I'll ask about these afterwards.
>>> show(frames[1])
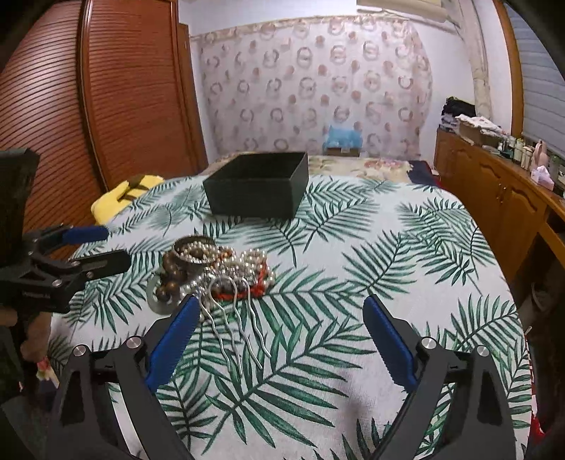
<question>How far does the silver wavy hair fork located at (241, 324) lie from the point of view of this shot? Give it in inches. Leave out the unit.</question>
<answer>6.4</answer>
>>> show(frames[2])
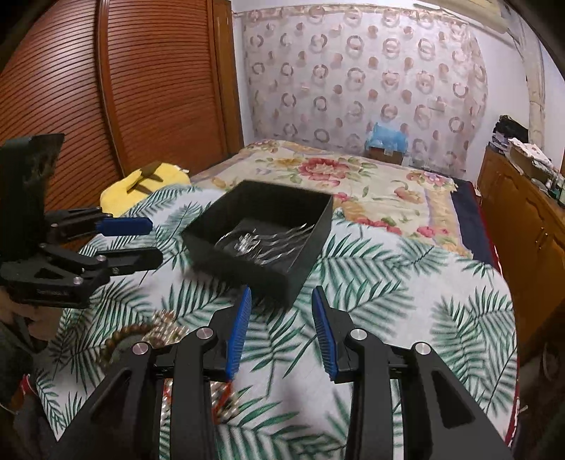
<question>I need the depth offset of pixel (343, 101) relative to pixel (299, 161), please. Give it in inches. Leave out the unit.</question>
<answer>16.4</answer>
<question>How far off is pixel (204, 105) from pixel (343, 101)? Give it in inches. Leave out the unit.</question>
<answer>48.8</answer>
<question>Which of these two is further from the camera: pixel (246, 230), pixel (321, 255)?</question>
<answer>pixel (246, 230)</answer>
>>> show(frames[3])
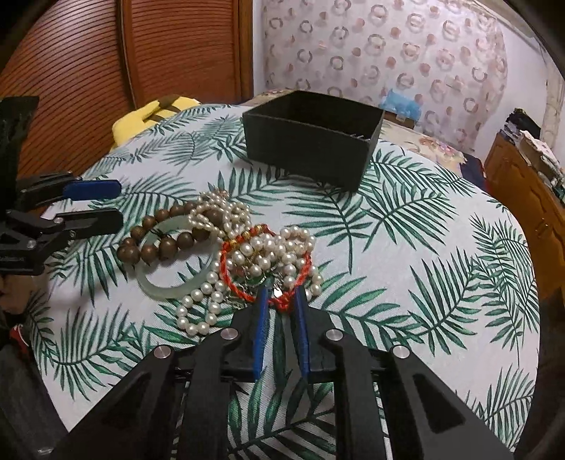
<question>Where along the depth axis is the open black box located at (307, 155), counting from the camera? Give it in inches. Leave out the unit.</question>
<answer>7.5</answer>
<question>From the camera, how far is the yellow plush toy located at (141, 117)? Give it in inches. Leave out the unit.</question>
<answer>19.7</answer>
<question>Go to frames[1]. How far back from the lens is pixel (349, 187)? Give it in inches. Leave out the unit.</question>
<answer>13.5</answer>
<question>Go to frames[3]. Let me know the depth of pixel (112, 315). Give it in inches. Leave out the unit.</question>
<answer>4.7</answer>
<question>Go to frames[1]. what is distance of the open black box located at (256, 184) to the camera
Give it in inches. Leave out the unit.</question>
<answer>10.4</answer>
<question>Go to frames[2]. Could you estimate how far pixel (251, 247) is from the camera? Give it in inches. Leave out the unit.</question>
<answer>10.0</answer>
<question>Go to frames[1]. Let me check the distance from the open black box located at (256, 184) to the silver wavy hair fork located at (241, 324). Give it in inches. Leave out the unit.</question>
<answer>6.7</answer>
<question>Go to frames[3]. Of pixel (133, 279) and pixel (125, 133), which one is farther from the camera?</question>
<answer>pixel (125, 133)</answer>
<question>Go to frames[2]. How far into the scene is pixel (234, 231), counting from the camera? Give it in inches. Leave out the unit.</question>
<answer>11.4</answer>
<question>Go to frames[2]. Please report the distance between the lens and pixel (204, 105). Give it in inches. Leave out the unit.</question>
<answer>40.5</answer>
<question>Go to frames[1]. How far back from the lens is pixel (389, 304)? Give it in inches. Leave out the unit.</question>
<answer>6.5</answer>
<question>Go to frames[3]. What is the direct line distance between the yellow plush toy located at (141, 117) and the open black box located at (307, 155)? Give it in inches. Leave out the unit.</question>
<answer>25.0</answer>
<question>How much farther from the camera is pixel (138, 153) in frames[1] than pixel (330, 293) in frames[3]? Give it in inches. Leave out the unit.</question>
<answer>29.2</answer>
